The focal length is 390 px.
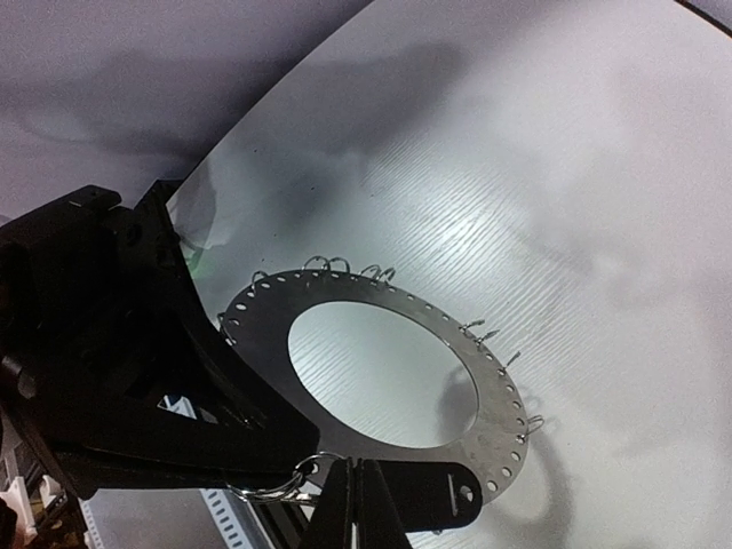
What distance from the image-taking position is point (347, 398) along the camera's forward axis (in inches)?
13.94

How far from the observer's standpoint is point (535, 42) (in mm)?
352

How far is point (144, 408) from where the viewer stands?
8.7 centimetres

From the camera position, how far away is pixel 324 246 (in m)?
0.408

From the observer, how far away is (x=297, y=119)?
477mm

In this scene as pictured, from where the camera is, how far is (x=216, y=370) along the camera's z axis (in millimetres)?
110

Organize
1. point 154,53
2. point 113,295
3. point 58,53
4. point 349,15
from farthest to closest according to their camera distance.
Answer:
point 349,15
point 154,53
point 58,53
point 113,295

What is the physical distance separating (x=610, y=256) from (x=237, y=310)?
288 millimetres

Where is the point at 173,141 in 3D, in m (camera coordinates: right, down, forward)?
(-0.296, -0.217, 0.564)

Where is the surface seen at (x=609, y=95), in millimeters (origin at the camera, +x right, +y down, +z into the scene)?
(250, -177, 303)

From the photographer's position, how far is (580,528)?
23.2cm

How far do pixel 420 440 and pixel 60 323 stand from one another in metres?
0.292

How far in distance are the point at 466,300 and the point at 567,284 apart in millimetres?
89

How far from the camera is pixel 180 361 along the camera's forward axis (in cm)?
11.9

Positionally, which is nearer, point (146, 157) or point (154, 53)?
point (154, 53)

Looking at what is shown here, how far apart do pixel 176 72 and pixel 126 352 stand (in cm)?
52.8

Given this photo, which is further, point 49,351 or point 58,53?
point 58,53
